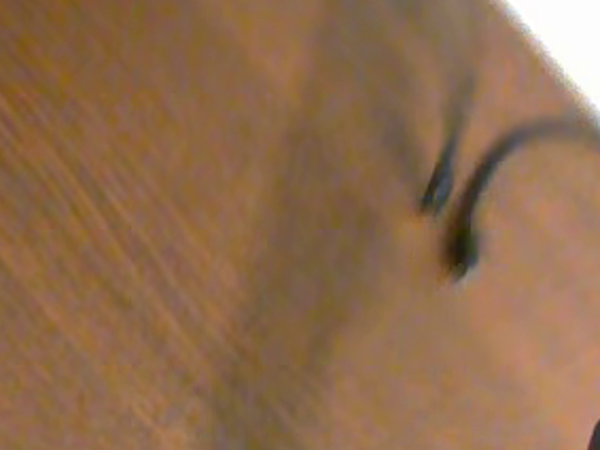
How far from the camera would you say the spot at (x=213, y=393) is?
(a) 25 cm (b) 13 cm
a
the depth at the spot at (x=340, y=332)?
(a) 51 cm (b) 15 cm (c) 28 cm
c
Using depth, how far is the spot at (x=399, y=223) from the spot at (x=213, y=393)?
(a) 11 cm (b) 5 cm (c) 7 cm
a
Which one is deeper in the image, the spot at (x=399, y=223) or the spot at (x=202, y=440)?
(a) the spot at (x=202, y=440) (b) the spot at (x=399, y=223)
b
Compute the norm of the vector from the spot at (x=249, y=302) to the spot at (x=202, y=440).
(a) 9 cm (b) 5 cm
b
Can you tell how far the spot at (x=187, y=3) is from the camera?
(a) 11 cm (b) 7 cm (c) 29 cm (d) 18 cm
c
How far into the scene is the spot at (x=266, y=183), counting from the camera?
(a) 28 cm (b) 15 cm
a
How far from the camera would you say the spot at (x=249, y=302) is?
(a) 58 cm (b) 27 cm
b
